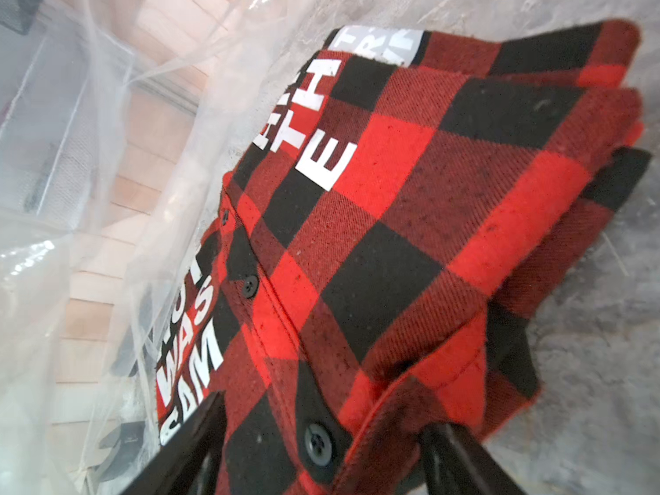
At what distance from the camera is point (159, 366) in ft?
0.85

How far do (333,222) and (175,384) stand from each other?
0.18 m

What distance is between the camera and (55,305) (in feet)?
1.66

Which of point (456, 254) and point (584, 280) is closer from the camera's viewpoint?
point (456, 254)

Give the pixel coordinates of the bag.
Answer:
(9,300)

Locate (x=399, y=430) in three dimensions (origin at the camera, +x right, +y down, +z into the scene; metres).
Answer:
(0.019, 0.046, 0.081)

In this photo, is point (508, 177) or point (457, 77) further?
point (457, 77)

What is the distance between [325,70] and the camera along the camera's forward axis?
17.9 cm

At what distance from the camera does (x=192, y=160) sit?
1.898ft

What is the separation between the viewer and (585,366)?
0.10 meters

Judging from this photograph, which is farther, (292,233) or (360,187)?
(292,233)

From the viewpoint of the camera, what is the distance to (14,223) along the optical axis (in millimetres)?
456

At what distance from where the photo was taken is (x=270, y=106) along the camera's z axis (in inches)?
14.23

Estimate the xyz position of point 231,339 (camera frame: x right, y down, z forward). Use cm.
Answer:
(-5.5, 4.7, 16.3)

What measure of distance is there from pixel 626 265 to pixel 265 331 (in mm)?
141

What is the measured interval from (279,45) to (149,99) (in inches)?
15.33

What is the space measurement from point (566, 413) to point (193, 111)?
788 millimetres

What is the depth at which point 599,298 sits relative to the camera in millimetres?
107
